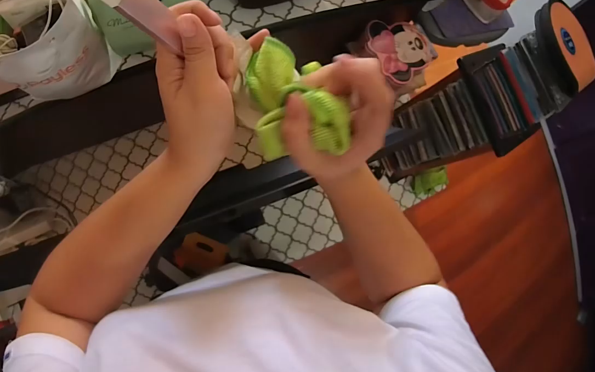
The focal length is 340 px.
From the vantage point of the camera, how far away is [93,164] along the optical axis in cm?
76.2

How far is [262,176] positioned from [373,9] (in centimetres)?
61.9

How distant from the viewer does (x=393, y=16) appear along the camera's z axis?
810 mm

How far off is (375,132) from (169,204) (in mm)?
163

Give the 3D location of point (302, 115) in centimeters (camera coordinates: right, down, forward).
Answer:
(0.4, -4.7, 22.3)

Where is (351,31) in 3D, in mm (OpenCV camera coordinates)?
(149, -391, 797)

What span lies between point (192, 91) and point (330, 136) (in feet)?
0.32

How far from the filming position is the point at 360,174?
30.0cm

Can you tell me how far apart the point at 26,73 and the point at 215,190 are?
0.29 meters

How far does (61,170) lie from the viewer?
2.400 ft

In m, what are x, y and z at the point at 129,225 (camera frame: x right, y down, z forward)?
(-0.130, 0.034, 0.240)

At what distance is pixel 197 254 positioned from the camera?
0.59 metres

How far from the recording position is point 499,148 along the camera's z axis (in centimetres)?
52.8

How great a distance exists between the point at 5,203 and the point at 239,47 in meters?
0.69

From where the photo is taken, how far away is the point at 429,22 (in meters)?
0.80

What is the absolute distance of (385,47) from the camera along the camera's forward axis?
707 mm

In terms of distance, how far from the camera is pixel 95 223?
0.788ft
